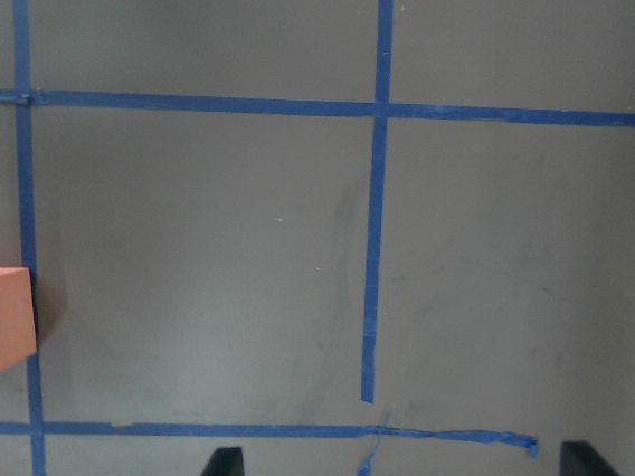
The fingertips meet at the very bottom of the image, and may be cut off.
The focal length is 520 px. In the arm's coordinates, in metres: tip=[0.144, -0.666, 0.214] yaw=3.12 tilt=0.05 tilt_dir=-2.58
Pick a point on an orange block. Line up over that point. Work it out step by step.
Orange block: pixel (18, 343)
Spot straight below the gripper: (364, 321)
Offset right in the picture: about -0.239 m
Offset up in the picture: about -0.004 m
Picture right, in the arm's axes = (cos(yaw), sin(yaw)) = (cos(3.12), sin(3.12)) = (-1.000, 0.022)
Picture up, in the arm's axes = (-sin(yaw), cos(yaw)) = (-0.022, -1.000)
Move = offset right * picture right + offset up * picture up = -0.239 * (-1.000, 0.022) + (-0.004) * (-0.022, -1.000) = (0.239, -0.001) m
Goal = tip + move = (0.144, -0.666) + (0.239, -0.001) = (0.383, -0.667) m
Distance to move = sqrt(0.239^2 + (-0.001)^2) = 0.239 m
Already lined up (within 0.02 m)? 0.239 >= 0.02, so no
